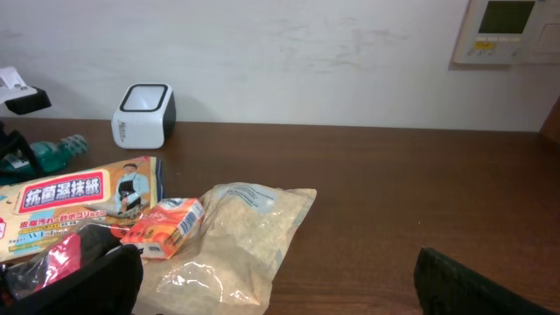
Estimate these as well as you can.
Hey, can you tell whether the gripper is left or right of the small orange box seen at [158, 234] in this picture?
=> right
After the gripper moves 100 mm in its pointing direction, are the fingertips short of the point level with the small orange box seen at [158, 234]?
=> Yes.
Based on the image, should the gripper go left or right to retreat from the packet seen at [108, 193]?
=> right
